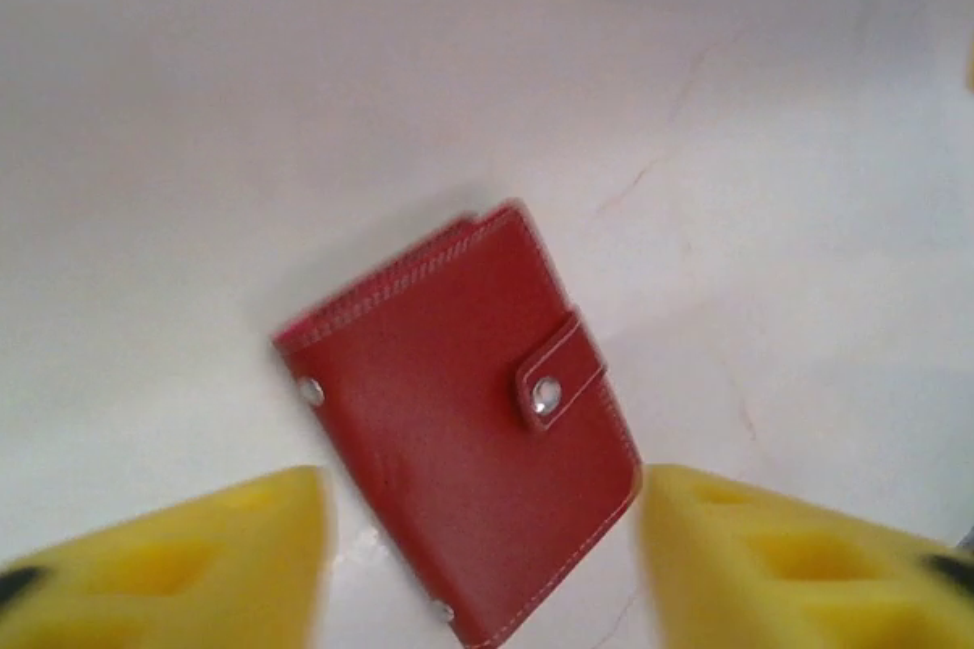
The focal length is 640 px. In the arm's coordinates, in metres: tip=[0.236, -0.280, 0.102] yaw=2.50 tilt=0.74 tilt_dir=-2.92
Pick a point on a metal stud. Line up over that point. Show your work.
Metal stud: at (548, 389)
Going straight down, the gripper lands at: (327, 423)
Gap right in the image ≈ 0.062 m
Gap up in the image ≈ 0.005 m
Image right, in the arm's axes = (cos(yaw), sin(yaw)) = (cos(2.50), sin(2.50)) = (-0.801, 0.598)
Image up, in the arm's axes = (-sin(yaw), cos(yaw)) = (-0.598, -0.801)
Move = gap right × image right + gap up × image up = 0.062 × (-0.801, 0.598) + 0.005 × (-0.598, -0.801) = (-0.053, 0.033) m
New position = tip + move = (0.236, -0.280) + (-0.053, 0.033) = (0.183, -0.247) m
Length of the move = √((-0.053)² + 0.033²) = 0.062 m
Lined up before the move (within 0.02 m)? 0.062 ≥ 0.02, so no
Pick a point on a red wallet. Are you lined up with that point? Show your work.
Red wallet: at (448, 373)
Going straight down, the gripper lands at: (327, 423)
Gap right in the image ≈ 0.032 m
Gap up in the image ≈ 0.010 m
Image right, in the arm's axes = (cos(yaw), sin(yaw)) = (cos(2.50), sin(2.50)) = (-0.801, 0.598)
Image up, in the arm's axes = (-sin(yaw), cos(yaw)) = (-0.598, -0.801)
Move = gap right × image right + gap up × image up = 0.032 × (-0.801, 0.598) + 0.010 × (-0.598, -0.801) = (-0.032, 0.011) m
New position = tip + move = (0.236, -0.280) + (-0.032, 0.011) = (0.204, -0.269) m
Length of the move = √((-0.032)² + 0.011²) = 0.034 m
Lined up (within 0.02 m)? 0.034 ≥ 0.02, so no
